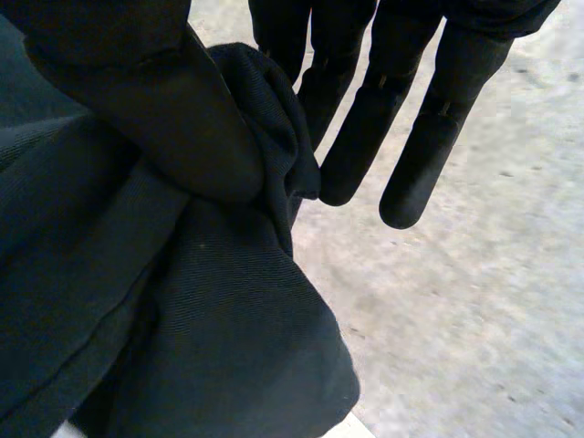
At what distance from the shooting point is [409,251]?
572 millimetres

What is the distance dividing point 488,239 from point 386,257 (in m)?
0.153

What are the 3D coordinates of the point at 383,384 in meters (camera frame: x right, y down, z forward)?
(0.160, 0.284, 0.601)

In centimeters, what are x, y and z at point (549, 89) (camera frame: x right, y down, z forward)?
(35.9, -17.4, 48.9)

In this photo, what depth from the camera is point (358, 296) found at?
602mm

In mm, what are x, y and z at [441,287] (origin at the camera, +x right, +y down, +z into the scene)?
(239, 113, 562)

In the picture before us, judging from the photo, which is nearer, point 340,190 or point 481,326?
point 340,190

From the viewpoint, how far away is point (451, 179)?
54.5 cm

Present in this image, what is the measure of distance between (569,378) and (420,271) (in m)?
0.251

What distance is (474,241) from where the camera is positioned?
0.543 metres

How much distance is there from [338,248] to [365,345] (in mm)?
170

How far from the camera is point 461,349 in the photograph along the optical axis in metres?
0.559

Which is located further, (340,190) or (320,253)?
(320,253)

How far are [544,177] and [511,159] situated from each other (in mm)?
50

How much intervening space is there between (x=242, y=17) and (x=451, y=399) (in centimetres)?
71.6

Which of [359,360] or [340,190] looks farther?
[359,360]

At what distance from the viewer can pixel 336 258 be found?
60.9cm

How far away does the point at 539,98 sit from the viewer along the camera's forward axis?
0.494m

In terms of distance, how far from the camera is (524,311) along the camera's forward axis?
52.7 centimetres

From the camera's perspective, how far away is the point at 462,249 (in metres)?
0.549

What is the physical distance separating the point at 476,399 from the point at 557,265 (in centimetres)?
24.0
